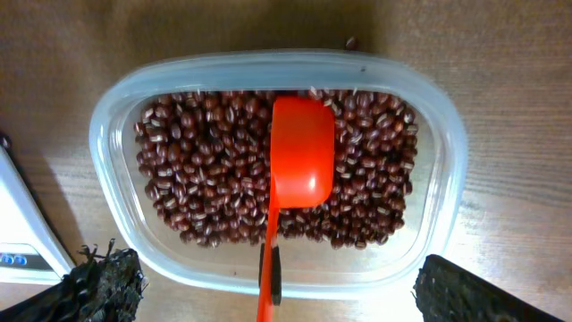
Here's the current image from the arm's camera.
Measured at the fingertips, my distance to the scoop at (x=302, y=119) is 0.07 m.
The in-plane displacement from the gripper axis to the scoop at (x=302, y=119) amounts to 0.01 m right and 0.03 m up.
